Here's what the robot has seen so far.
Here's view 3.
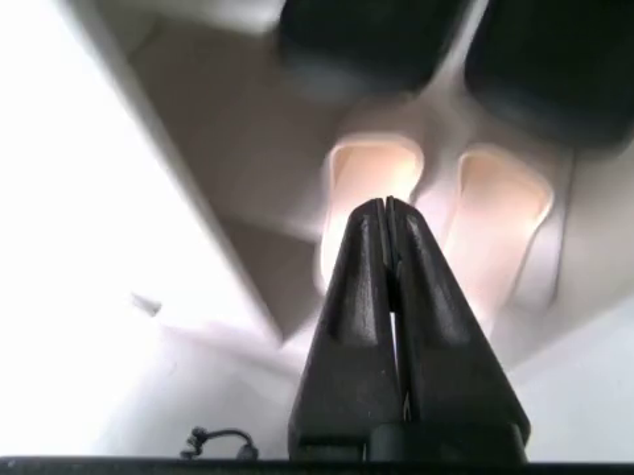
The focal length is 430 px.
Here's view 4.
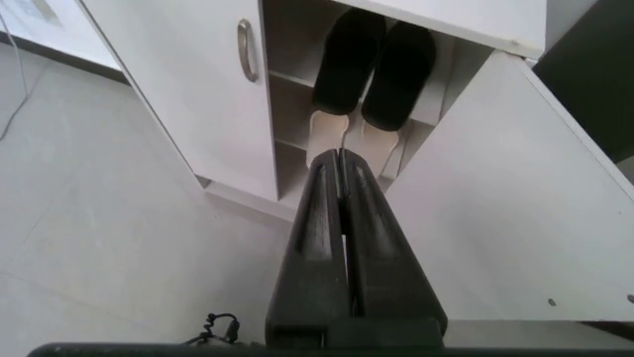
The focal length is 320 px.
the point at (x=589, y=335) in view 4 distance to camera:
88.5 cm.
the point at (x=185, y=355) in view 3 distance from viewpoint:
66.6 cm.
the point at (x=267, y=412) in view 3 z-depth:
61.1 cm.
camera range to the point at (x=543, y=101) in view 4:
28.9 cm.
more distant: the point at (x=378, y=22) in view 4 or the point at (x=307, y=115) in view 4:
The point at (x=307, y=115) in view 4.
